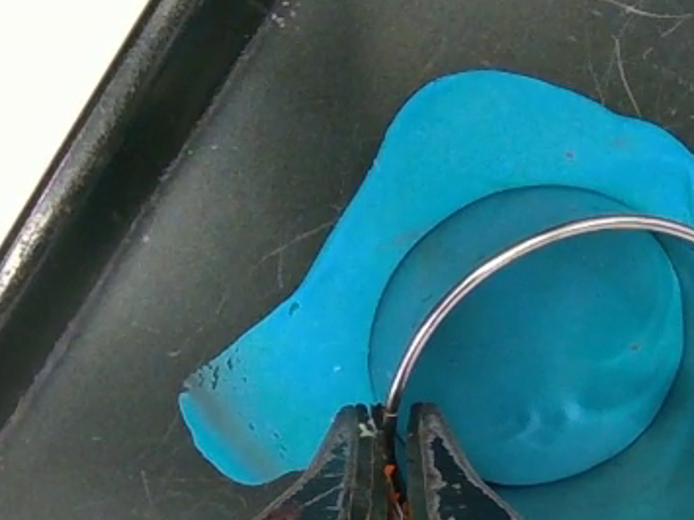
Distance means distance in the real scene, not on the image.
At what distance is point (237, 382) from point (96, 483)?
3.5cm

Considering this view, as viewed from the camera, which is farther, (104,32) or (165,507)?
(165,507)

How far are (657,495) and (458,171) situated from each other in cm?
7.3

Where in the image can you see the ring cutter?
(591,225)

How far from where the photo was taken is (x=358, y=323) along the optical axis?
16.4 cm

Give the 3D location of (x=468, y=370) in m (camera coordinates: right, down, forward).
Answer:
(0.024, 0.022, 0.163)

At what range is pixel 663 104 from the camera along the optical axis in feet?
0.520

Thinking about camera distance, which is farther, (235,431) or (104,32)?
(235,431)

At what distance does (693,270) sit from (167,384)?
104mm

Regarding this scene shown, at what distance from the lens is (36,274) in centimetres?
15.7

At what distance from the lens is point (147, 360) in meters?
0.163

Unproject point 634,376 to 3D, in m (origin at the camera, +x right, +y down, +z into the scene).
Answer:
(0.059, 0.024, 0.167)

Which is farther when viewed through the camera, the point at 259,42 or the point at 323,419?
the point at 323,419

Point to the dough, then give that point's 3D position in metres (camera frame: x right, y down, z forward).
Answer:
[470,147], at (0.023, -0.021, 0.156)

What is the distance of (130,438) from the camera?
16.7 cm

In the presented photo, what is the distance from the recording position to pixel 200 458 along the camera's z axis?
0.170 m

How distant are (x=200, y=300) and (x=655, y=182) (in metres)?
0.089

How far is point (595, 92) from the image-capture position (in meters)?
0.156

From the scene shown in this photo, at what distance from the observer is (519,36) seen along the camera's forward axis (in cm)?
15.2
